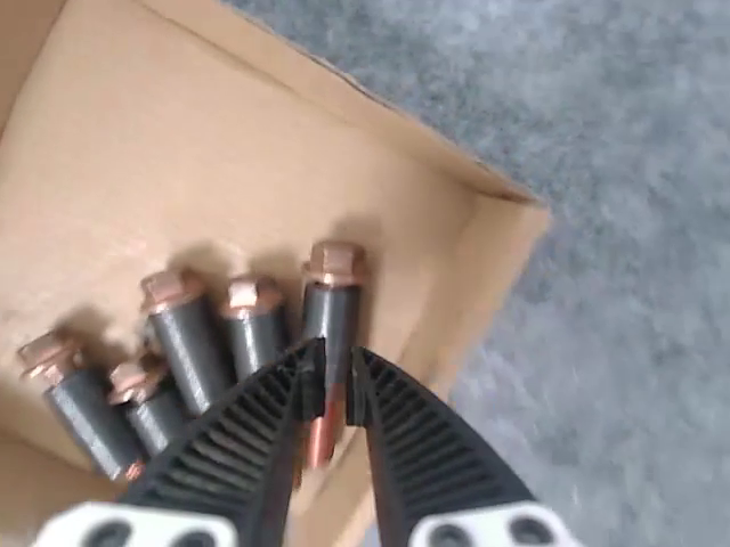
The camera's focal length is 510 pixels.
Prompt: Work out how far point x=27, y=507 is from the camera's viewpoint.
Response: Approximately 162 millimeters.

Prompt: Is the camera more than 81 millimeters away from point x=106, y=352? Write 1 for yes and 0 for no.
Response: 1

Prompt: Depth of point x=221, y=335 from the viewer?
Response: Approximately 159 millimeters.

